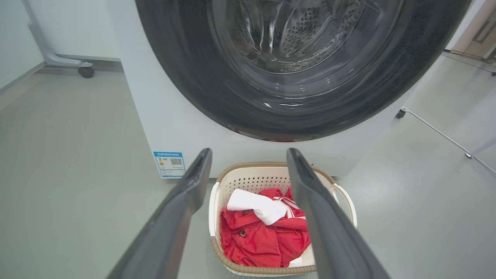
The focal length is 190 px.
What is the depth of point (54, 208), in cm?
48.8
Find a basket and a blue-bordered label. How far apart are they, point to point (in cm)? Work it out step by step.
Basket: pixel (250, 176), depth ≈ 50.1 cm
Blue-bordered label: pixel (169, 160), depth ≈ 52.5 cm
Offset in the image plane ≈ 23.0 cm
Depth offset = 52.5 − 50.1 = 2.4 cm
Total distance = √(offset in the image plane² + depth offset²) = √(23.0² + 2.4²) = 23.1 cm
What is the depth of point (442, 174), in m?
0.838
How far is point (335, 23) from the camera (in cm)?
33.8
